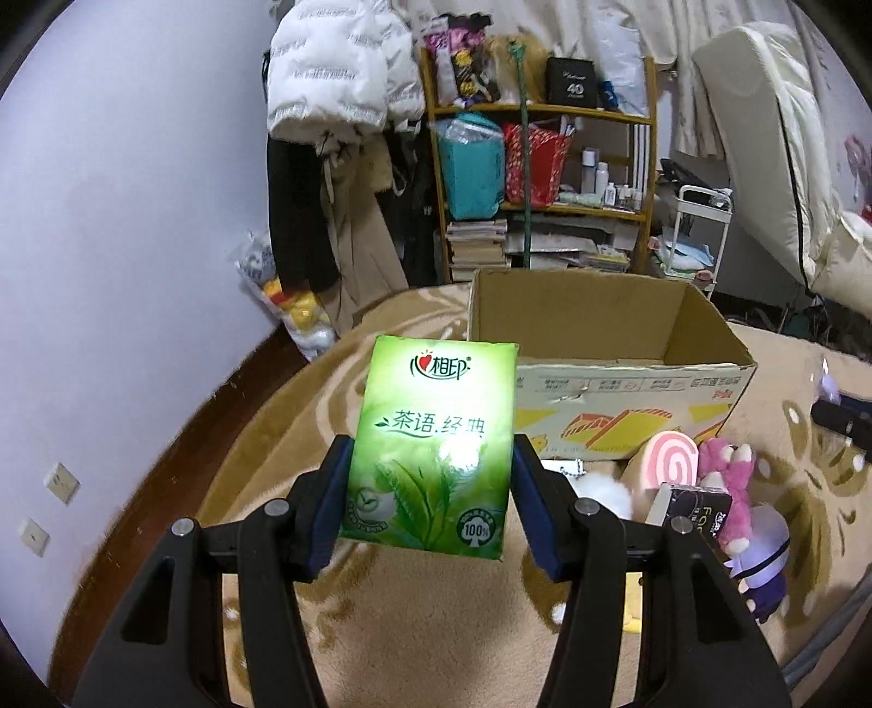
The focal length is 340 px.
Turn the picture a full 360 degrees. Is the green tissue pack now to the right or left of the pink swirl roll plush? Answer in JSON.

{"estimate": "left"}

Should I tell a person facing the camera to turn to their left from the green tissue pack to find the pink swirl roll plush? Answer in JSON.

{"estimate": "yes"}

